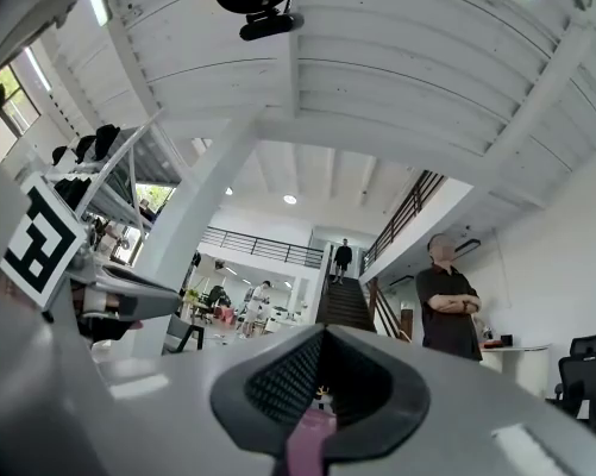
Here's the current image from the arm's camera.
- Estimate how far from the lens pixel (252, 86) is. Use feet. Roughly is fine. Tell me briefly.
- I'd estimate 5 ft.
- So how far away from us is pixel (487, 144) in this picture in feet? Roughly is fine. Tell me briefly.
- Close to 3 ft.
- how far pixel (265, 98) from pixel (402, 326)
Use feet. Roughly is fine. Tell me briefly.
- 11 ft or so.
- how far away is pixel (265, 98) from the camera in this shot
Use feet. Roughly is fine. Tell me briefly.
- Depth: 5 ft.
- How far off is pixel (183, 168) from whoever took this picture in feet? Roughly is fine. Tell me briefly.
- Looks like 4 ft.
- How far apart, point to point, are pixel (430, 205) and pixel (494, 186) in feet? Roughly is fine. Tell me briefly.
- 3 ft or so.
- Can you tell how far pixel (494, 186) is from the camera in feet? Roughly is fine. Tell me briefly.
- I'd say 4 ft.
- How far back from the lens is pixel (430, 205) in feet? Roughly is fine. Tell me briefly.
- Depth: 7 ft.
